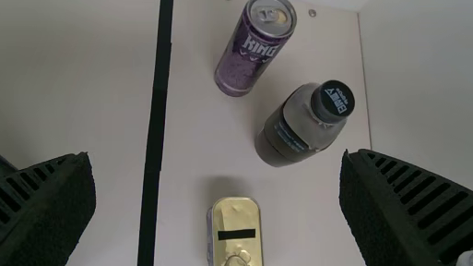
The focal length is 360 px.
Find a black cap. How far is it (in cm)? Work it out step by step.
Position in the image: (331, 101)
Edges: (317, 117), (347, 87)
Span in the image = √((347 − 317)² + (117 − 87)²) = 42 px
Real span ≈ 4.2 cm
Distance from the camera = focal length × real span ÷ span in the image = 360 × 4.2 ÷ 42 = 36.0 cm
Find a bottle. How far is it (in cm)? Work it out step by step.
Position in the image: (307, 124)
Edges: (284, 102), (328, 145)
Span in the image = √((328 − 284)² + (145 − 102)²) = 62 px
Real span ≈ 6.4 cm
Distance from the camera = focal length × real span ÷ span in the image = 360 × 6.4 ÷ 62 = 37.2 cm
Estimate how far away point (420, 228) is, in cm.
7.9
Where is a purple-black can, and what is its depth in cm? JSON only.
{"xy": [266, 25], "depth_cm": 36.5}
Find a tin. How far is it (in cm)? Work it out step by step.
Position in the image: (235, 247)
Edges: (207, 246), (261, 242)
Span in the image = √((261 − 207)² + (246 − 242)²) = 54 px
Real span ≈ 5.9 cm
Distance from the camera = focal length × real span ÷ span in the image = 360 × 5.9 ÷ 54 = 39.3 cm
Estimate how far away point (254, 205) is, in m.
0.414
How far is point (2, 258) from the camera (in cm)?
7.0
